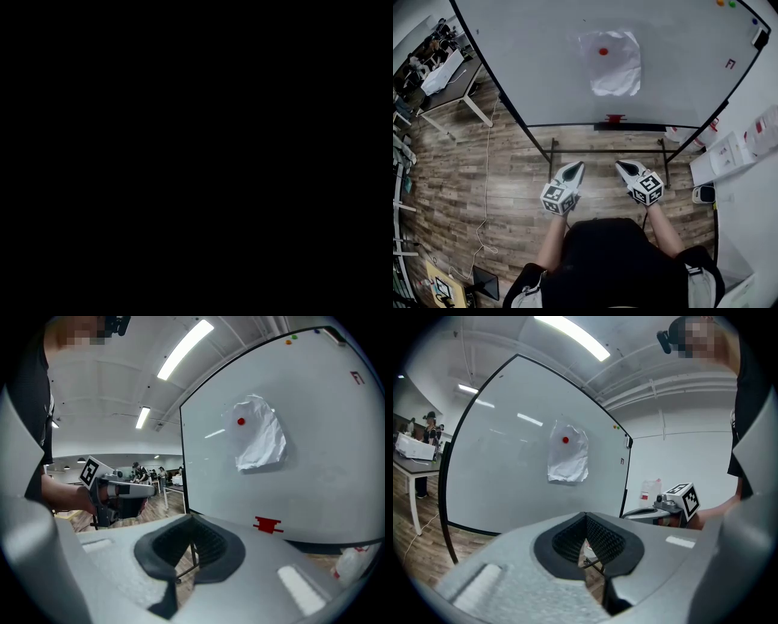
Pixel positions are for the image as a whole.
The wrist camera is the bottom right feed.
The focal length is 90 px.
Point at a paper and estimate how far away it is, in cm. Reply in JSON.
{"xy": [568, 457], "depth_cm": 45.7}
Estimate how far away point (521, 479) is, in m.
0.326
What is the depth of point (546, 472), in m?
0.390
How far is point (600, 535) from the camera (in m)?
0.073
